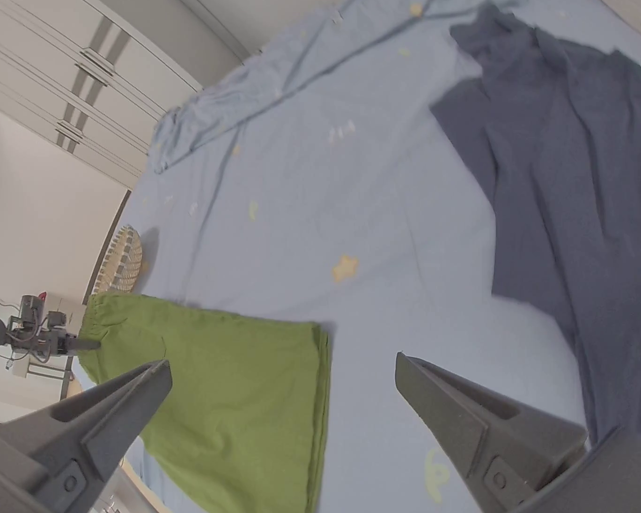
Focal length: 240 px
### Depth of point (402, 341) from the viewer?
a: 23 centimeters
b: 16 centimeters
a: 23 centimeters

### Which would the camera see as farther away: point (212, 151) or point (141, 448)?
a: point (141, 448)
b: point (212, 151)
b: point (212, 151)

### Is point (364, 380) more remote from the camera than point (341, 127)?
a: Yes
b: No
b: No

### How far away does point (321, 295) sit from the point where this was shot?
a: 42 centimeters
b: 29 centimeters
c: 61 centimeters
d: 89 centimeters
b: 29 centimeters

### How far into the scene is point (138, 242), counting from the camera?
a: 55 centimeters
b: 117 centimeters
a: 55 centimeters

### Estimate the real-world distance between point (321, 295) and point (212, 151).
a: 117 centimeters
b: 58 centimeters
b: 58 centimeters

